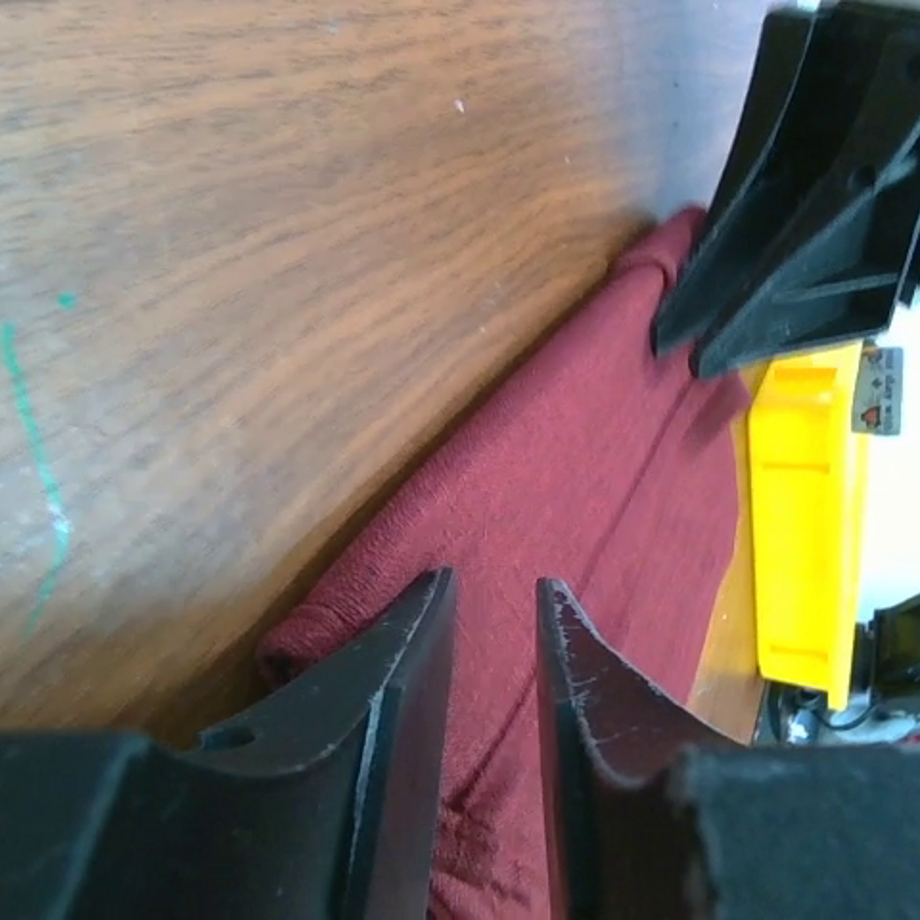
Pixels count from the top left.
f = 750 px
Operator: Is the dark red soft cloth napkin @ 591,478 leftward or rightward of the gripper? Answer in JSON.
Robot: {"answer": "right"}
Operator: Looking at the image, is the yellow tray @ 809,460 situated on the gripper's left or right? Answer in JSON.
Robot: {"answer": "right"}
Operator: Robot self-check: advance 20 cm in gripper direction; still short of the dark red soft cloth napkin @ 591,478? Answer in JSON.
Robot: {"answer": false}
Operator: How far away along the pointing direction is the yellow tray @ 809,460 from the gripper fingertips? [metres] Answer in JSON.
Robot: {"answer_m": 0.230}
